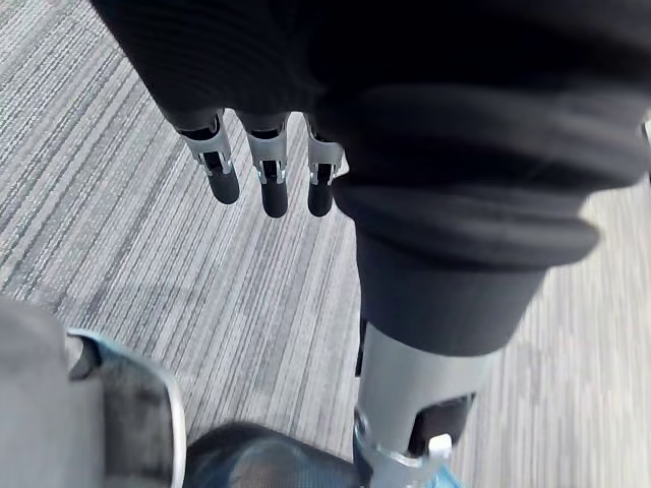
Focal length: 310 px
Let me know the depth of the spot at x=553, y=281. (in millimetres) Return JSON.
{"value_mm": 1089}
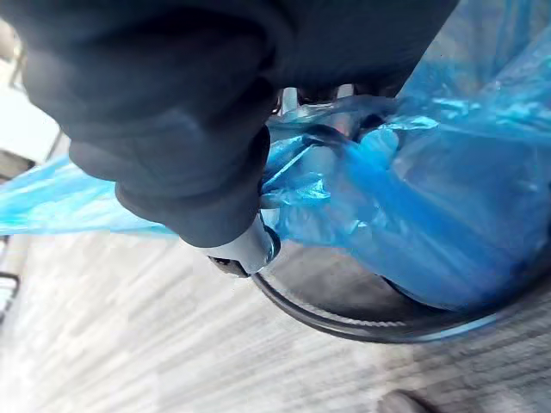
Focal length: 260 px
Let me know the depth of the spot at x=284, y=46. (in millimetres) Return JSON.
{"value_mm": 62}
